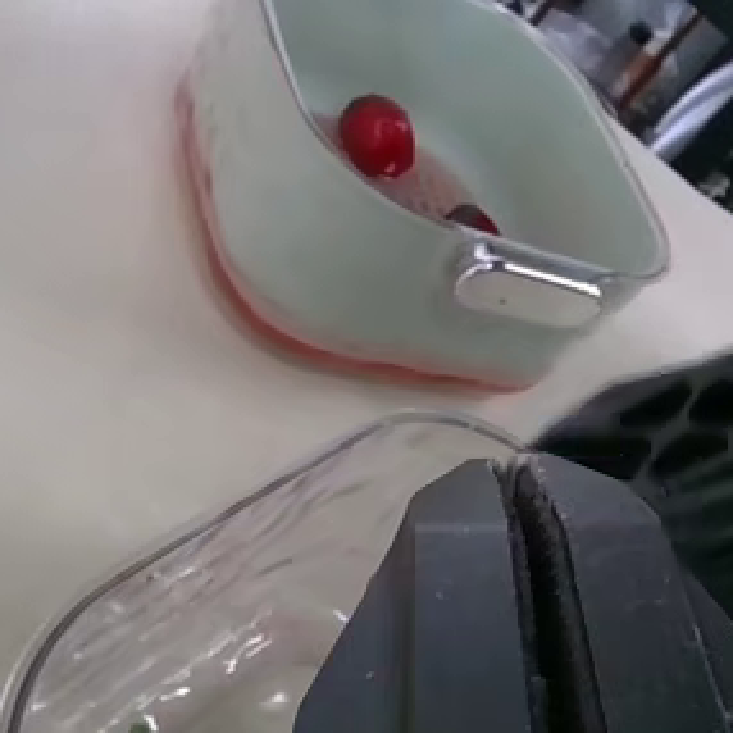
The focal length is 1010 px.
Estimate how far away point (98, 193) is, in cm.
31.6
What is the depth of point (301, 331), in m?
0.304
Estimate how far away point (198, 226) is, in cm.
33.1
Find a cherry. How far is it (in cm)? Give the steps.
Location: (378, 134)
Endpoints: (342, 137), (413, 137)
Size in the image = 413 - 342 = 71 px
Physical size ≈ 2.7 cm
Depth = focal length · physical size / size in the image = 1010 · 2.7 / 71 = 38.4 cm
